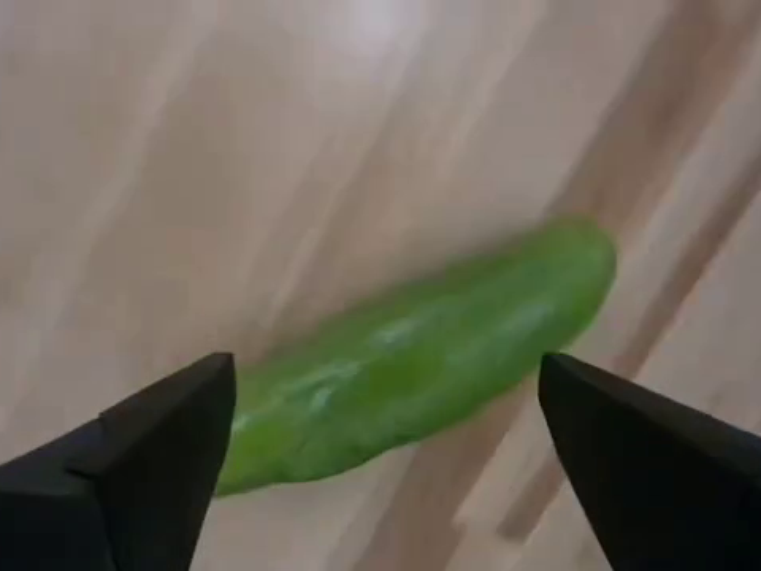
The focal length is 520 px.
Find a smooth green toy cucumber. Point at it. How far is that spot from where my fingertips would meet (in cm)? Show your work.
Where the fingertips would meet: pixel (394, 379), depth: about 11.0 cm
Smooth green toy cucumber: pixel (398, 370), depth: about 17.3 cm
Forward = object depth - fingertip depth = 17.3 - 11.0 = 6.3 cm
Right of the fingertips: about 0.7 cm
Down from the fingertips: about 0.8 cm
Distance = sqrt(forward^2 + right^2 + down^2) = sqrt(6.3^2 + 0.7^2 + 0.8^2) = 6.4 cm
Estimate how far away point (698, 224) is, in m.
0.218
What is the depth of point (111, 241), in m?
0.163
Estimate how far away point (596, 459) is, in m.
0.086
